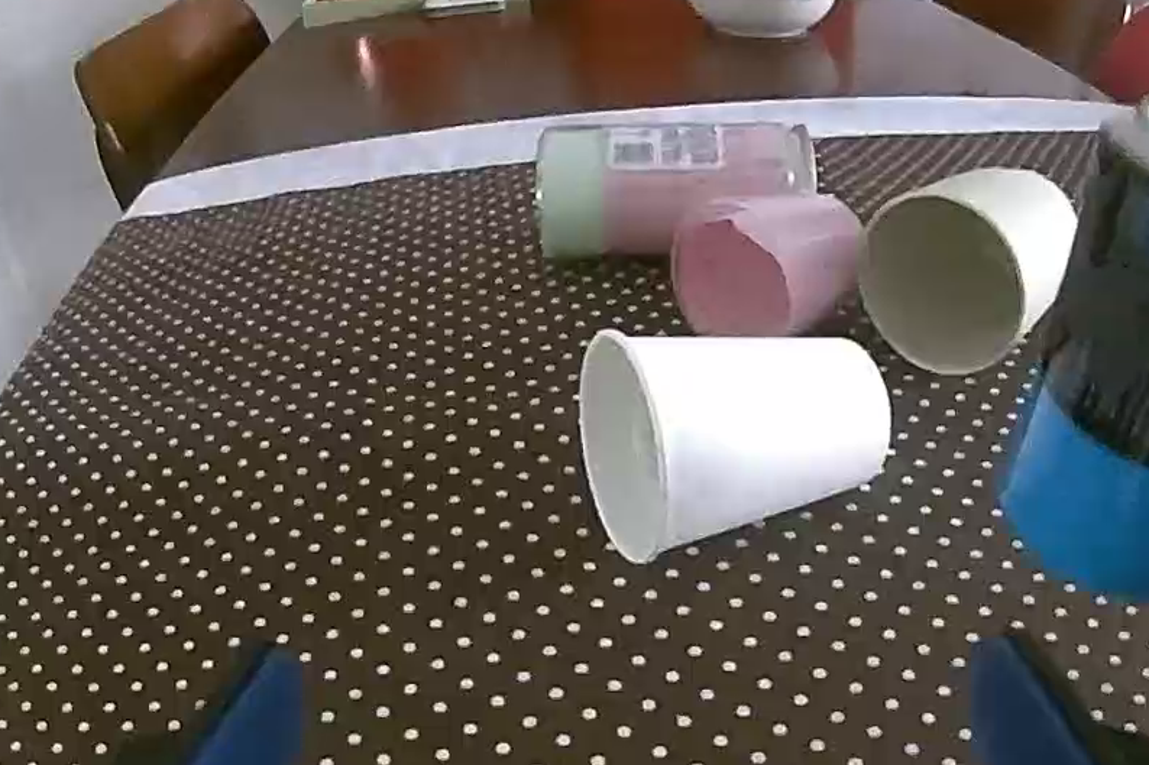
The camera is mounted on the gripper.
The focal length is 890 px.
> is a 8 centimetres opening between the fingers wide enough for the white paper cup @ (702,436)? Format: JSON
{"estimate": true}
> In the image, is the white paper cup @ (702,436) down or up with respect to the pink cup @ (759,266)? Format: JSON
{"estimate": "down"}
